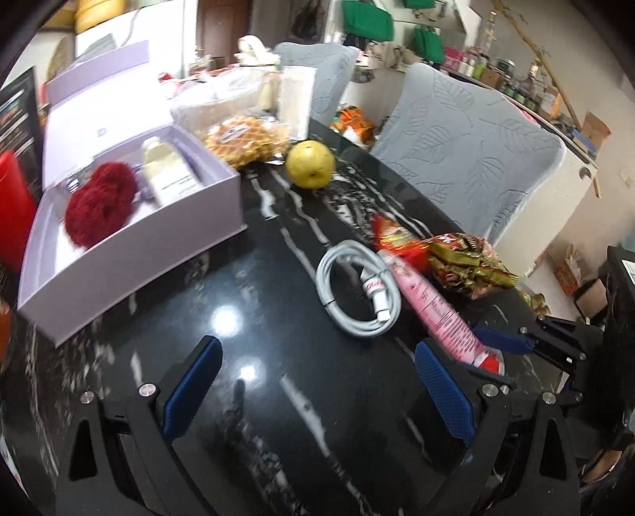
From where the picture was taken, the spot at (317, 170) is about 9 inches away.
Of the bottle @ (170, 180) and the pink pouch @ (433, 310), the camera is farther from the bottle.
The nearer to the camera, of the spot at (210, 102) and the lilac box @ (130, 243), is the lilac box @ (130, 243).
Along the camera's viewing axis, the spot at (189, 322) is 6 inches out.
The photo places the spot at (222, 125) at a depth of 11 inches.
The actual distance between the pink pouch @ (433, 310) and the lilac box @ (130, 243) is close to 9 inches.
Relative to the camera, the spot at (168, 327) sits at a depth of 6 inches.
The spot at (274, 93) appears at a camera distance of 15 inches.
